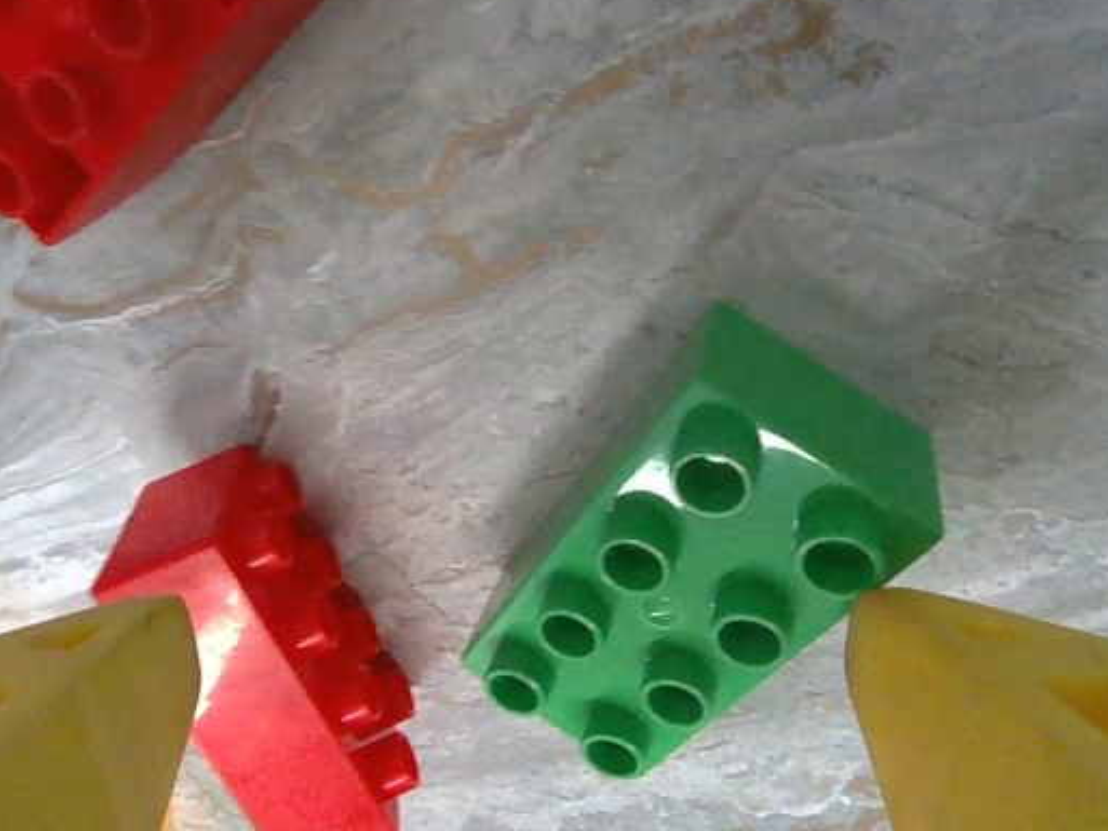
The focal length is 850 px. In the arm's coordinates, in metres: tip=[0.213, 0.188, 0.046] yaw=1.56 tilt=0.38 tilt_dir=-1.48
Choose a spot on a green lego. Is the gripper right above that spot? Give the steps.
Green lego: pixel (709, 573)
Going straight down, the gripper lands at: (570, 543)
Offset right in the image ≈ 0.017 m
Offset up in the image ≈ 0.000 m
Image right, in the arm's axes = (cos(yaw), sin(yaw)) = (cos(1.56), sin(1.56)) = (0.011, 1.000)
Image up, in the arm's axes = (-sin(yaw), cos(yaw)) = (-1.000, 0.011)
Move = offset right · image right + offset up · image up = 0.017 · (0.011, 1.000) + 0.000 · (-1.000, 0.011) = (0.000, 0.017) m
New position = tip + move = (0.213, 0.188) + (0.000, 0.017) = (0.213, 0.205) m
Length of the move = √(0.000² + 0.017²) = 0.017 m
Lined up (within 0.02 m)? 0.017 < 0.02, so yes
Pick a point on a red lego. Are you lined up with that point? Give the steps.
Red lego: pixel (288, 659)
Going straight down, the gripper lands at: (570, 543)
Offset right in the image ≈ -0.041 m
Offset up in the image ≈ -0.027 m
Image right, in the arm's axes = (cos(yaw), sin(yaw)) = (cos(1.56), sin(1.56)) = (0.011, 1.000)
Image up, in the arm's axes = (-sin(yaw), cos(yaw)) = (-1.000, 0.011)
Move = offset right · image right + offset up · image up = -0.041 · (0.011, 1.000) + (-0.027) · (-1.000, 0.011) = (0.027, -0.041) m
New position = tip + move = (0.213, 0.188) + (0.027, -0.041) = (0.240, 0.147) m
Length of the move = √(0.027² + (-0.041)²) = 0.049 m
Lined up (within 0.02 m)? 0.049 ≥ 0.02, so no
